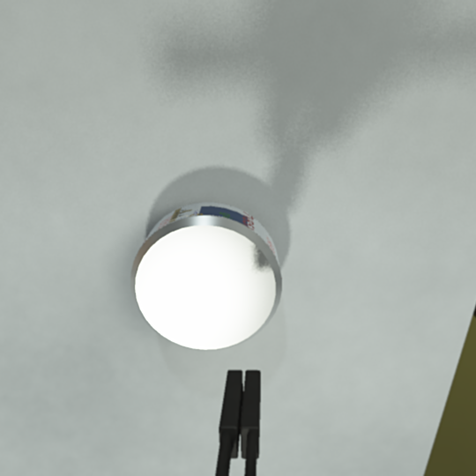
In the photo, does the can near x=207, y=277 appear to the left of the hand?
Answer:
yes
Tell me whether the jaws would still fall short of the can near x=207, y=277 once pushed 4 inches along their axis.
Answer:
no
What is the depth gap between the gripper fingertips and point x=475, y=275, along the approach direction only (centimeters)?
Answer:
It's 10 centimeters.
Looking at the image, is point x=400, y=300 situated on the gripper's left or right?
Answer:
Going by the photo, right.
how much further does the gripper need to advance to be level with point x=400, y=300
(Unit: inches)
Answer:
Close to 4 inches.
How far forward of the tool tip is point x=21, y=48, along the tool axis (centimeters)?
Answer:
It's 8 centimeters.
